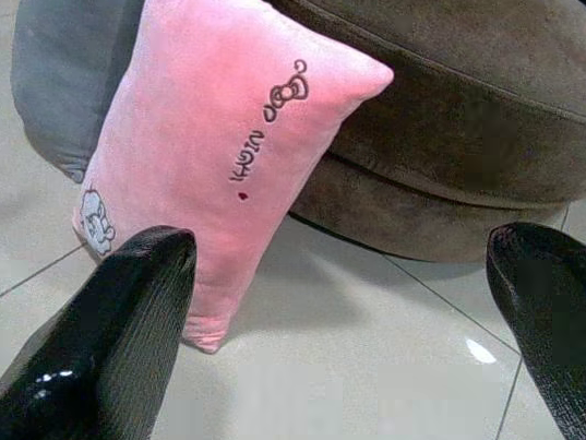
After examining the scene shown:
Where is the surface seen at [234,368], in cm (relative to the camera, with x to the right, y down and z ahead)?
(-7.3, 18.3, 56.3)

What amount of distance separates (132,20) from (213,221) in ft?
0.99

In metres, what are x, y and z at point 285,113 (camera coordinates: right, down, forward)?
(-0.007, -0.096, 0.402)

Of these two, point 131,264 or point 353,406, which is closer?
point 131,264

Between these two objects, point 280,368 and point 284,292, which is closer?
point 280,368

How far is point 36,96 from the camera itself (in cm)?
64.2

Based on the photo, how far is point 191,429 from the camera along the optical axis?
19.93 inches

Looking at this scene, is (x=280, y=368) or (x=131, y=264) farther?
(x=280, y=368)

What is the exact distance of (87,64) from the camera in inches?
23.70

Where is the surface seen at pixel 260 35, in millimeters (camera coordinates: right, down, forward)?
(-30, -167, 402)

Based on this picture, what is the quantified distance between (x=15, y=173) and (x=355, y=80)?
1.790ft

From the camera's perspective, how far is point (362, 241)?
0.71 metres

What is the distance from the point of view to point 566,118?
46.5 cm

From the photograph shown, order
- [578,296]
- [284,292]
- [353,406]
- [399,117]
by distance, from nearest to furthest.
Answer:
1. [578,296]
2. [399,117]
3. [353,406]
4. [284,292]

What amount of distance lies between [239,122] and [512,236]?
0.35m

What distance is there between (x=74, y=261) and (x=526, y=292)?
2.034 ft

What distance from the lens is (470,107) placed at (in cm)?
46.2

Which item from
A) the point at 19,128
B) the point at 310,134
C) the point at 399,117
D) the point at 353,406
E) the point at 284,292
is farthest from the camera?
the point at 19,128

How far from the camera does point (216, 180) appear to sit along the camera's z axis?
442 millimetres

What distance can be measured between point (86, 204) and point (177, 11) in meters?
0.26

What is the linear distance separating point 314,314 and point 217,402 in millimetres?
179

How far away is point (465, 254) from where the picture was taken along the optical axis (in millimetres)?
692

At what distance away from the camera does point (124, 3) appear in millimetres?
551
